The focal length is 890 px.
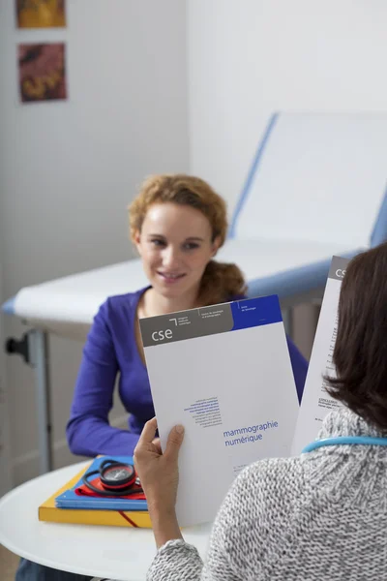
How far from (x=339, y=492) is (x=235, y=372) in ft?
1.26

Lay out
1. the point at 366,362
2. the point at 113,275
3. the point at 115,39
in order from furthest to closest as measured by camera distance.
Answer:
the point at 115,39 > the point at 113,275 > the point at 366,362

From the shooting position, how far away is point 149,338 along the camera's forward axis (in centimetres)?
124

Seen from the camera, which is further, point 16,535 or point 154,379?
point 16,535

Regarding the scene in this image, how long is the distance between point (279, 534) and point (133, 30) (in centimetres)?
304

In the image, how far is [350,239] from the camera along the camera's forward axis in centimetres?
320

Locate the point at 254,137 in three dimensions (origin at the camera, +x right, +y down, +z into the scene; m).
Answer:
(0.26, -0.66, 3.85)

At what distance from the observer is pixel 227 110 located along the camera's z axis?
390 cm

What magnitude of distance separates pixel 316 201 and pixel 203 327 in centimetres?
213

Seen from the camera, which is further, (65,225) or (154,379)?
(65,225)

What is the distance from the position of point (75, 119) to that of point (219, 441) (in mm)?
2337

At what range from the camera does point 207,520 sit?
1.32 meters

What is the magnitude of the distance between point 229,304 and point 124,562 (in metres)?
0.43

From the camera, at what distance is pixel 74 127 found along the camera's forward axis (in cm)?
340

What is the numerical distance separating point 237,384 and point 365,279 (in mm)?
395

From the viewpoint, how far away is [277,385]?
1.32 meters

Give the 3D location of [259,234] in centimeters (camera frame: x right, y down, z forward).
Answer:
(25, -21, 342)

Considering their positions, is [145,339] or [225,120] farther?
[225,120]

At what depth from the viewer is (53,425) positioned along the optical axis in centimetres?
344

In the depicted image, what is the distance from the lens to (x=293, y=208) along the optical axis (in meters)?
3.37

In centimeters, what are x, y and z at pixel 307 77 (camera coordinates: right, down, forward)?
(47, -87, 367)

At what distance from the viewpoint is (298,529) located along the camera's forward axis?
0.94 m

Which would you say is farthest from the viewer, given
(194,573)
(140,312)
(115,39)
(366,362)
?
(115,39)
